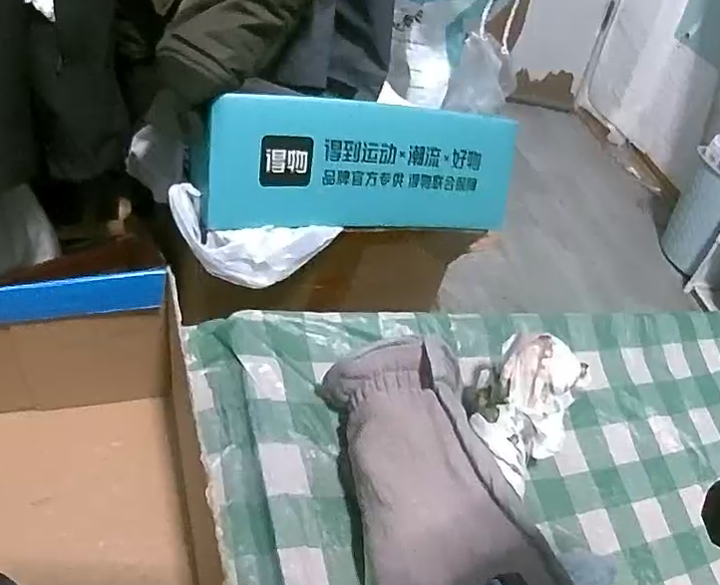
Q1. What's the as-the-crow-flies distance from pixel (277, 439) to pixel (449, 440)? [cm]
A1. Around 10.6 centimetres.

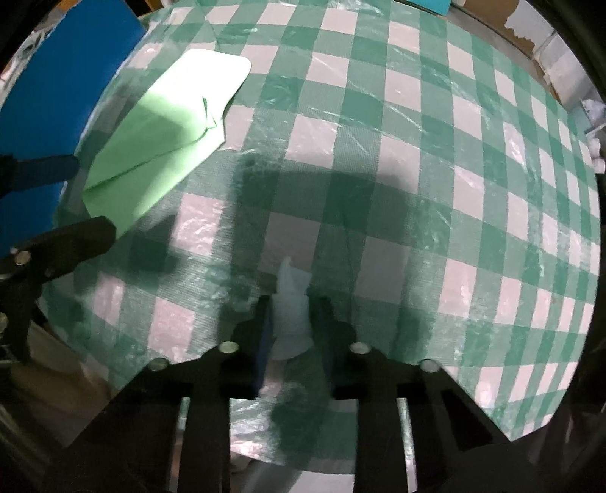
Q2. What's the as-the-crow-flies distance from pixel (217, 184) to pixel (221, 182)? [cm]
A2. Around 0.3 centimetres.

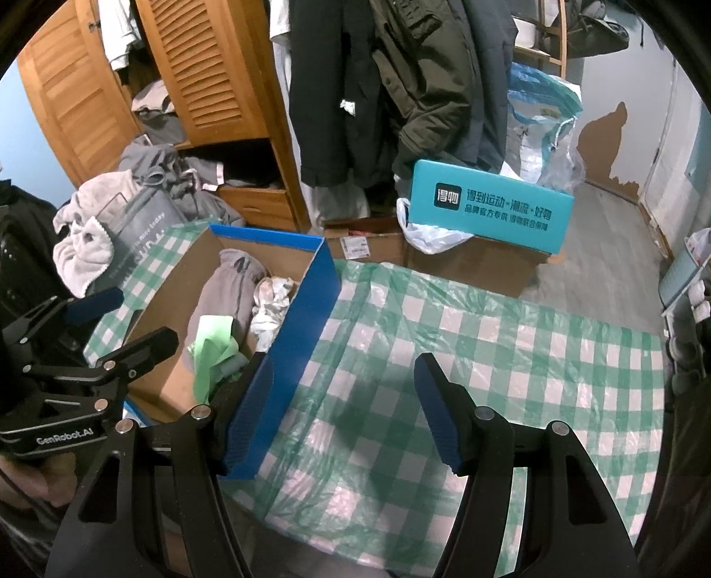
Q3. What's the as-the-crow-flies distance from pixel (374, 282) to pixel (404, 185)? [cm]
A3. Around 35.1 centimetres.

